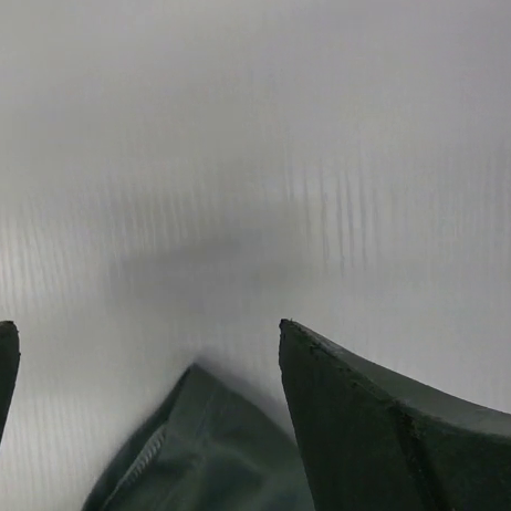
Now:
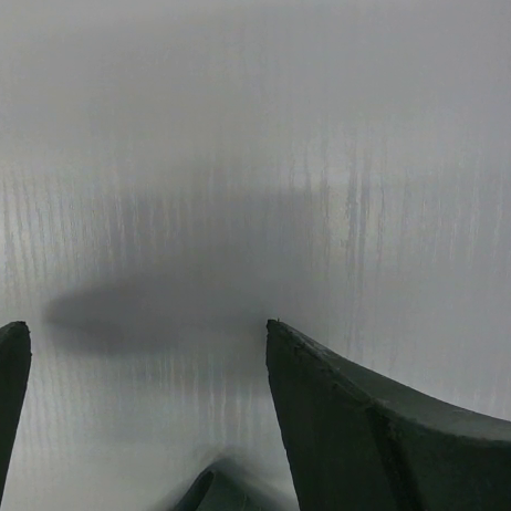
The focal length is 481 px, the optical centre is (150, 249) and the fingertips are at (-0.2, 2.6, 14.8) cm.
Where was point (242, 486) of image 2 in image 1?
[215, 374]
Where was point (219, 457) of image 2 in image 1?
[196, 357]
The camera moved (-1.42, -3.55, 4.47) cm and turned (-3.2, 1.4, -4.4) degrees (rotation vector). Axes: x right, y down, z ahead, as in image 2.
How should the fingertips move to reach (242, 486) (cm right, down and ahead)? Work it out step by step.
In image 1: (215, 374)
Lens distortion: small
Without the rotation = (215, 374) rotated by (3.2, -1.4, 4.4) degrees = (194, 349)
Shift in y = 349 − 486 = -137 px
Pixels from centre = 349 − 249 = 100 px
Depth = (focal length × move down − pixels from centre × move ahead) / shift = (481 × (-3.55) − 100 × 4.47) / (-137) = (-1707.55 − 447) / (-137) = -2154.55 / (-137) = 15.7 cm
Right of the camera = (x − centre x) × depth / focal length = (242 − 150) × 15.7 / 481 = 3.0 cm
Down from the camera = (y − centre y) × depth / focal length = (486 − 249) × 15.7 / 481 = 7.7 cm
From the fingertips = (right, down, depth) − fingertips = (3.0, 7.7, 15.7) − (-0.2, 2.6, 14.8) = (3.2, 5.1, 0.9) cm
Between the fingers? no
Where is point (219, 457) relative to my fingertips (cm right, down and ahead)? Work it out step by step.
In image 1: (196, 357)
Lens distortion: small
Without the rotation = (196, 357) rotated by (3.2, -1.4, 4.4) degrees = (176, 332)
Shift in y = 332 − 457 = -125 px
Pixels from centre = 332 − 249 = 83 px
Depth = (focal length × move down − pixels from centre × move ahead) / shift = (481 × (-3.55) − 83 × 4.47) / (-125) = (-1707.55 − 371.01) / (-125) = -2078.56 / (-125) = 16.6 cm
Right of the camera = (x − centre x) × depth / focal length = (219 − 150) × 16.6 / 481 = 2.4 cm
Down from the camera = (y − centre y) × depth / focal length = (457 − 249) × 16.6 / 481 = 7.2 cm
From the fingertips = (right, down, depth) − fingertips = (2.4, 7.2, 16.6) − (-0.2, 2.6, 14.8) = (2.6, 4.6, 1.8) cm
Between the fingers? no
